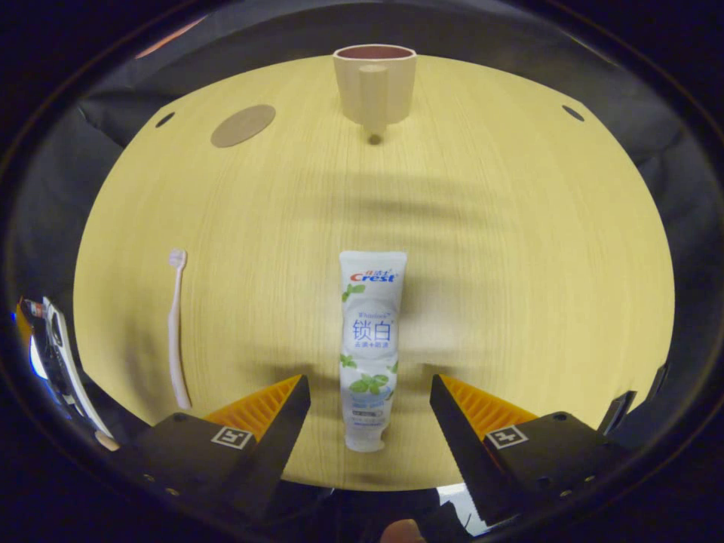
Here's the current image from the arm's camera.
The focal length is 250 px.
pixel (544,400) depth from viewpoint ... 0.139 meters
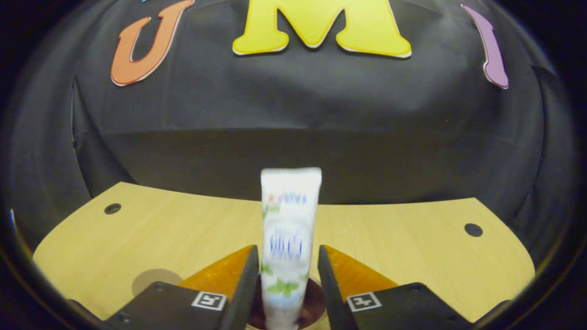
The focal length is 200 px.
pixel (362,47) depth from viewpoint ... 0.318 meters
